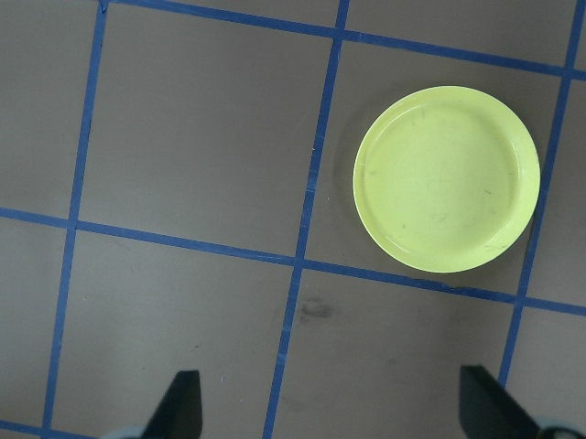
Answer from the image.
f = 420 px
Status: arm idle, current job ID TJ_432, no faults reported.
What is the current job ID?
TJ_432
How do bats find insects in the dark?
Many bats use echolocation, making calls and listening for the echoes.
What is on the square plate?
The plate is round, and it's empty
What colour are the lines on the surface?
The lines are dark blue.
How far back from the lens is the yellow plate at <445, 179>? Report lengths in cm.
Maybe 43.1 cm.
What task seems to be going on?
Unclear, perhaps reaching for the plate
